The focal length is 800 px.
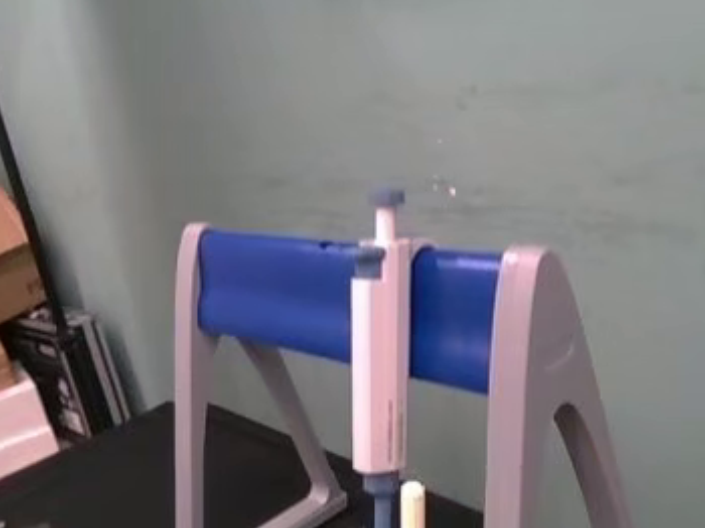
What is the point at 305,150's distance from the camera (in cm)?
110.7

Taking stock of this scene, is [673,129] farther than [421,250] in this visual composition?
Yes

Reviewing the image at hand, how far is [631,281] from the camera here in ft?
2.578

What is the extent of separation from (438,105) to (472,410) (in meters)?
0.390

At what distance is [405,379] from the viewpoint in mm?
410

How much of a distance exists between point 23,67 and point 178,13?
2.163 ft

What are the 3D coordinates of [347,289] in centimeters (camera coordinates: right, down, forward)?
(-0.3, 1.5, 45.5)

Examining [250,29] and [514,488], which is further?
[250,29]

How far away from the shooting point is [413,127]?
942 mm

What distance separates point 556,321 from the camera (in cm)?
37.5

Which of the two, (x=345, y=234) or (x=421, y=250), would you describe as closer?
(x=421, y=250)

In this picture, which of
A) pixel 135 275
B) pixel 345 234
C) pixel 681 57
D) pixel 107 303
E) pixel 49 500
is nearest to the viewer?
pixel 681 57

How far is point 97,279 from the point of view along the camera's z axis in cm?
180.0

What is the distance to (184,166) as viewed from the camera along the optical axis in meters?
1.356

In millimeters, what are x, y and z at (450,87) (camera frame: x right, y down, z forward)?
(108, -192, 885)

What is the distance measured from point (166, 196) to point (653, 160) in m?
0.933

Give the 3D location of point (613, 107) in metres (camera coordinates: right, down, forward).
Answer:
(0.244, -0.145, 0.748)

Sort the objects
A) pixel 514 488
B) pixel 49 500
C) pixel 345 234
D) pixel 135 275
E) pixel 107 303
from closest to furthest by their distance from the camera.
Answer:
pixel 514 488, pixel 49 500, pixel 345 234, pixel 135 275, pixel 107 303

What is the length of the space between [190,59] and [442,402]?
64.7 centimetres

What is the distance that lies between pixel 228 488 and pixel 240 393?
761 millimetres

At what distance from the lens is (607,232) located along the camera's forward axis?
2.599ft

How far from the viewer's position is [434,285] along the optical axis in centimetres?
40.7

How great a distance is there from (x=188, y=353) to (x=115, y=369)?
4.626ft
